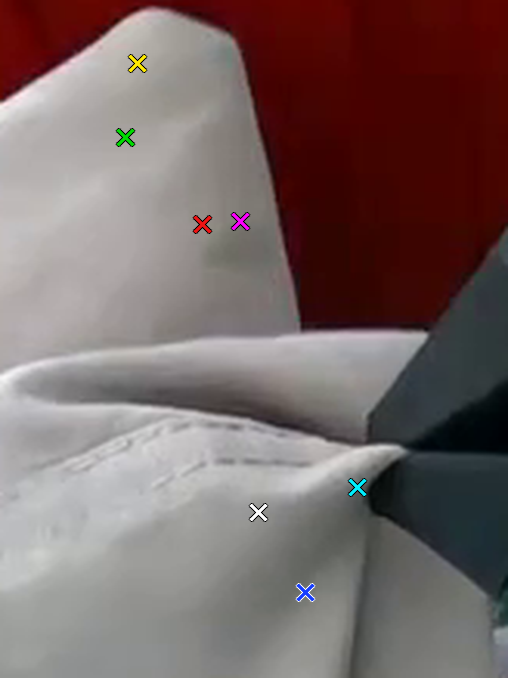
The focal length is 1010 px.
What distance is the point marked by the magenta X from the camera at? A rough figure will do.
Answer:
about 6 inches
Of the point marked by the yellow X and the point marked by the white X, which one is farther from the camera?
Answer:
the point marked by the yellow X
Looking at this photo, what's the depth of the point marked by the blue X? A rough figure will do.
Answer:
about 4 inches
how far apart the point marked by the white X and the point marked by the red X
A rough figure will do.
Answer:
about 2 inches
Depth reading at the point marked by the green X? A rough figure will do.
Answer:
about 6 inches
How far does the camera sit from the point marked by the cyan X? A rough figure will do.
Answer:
about 4 inches
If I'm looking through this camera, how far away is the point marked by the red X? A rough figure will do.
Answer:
about 5 inches
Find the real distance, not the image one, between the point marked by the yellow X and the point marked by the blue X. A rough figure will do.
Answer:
about 3 inches
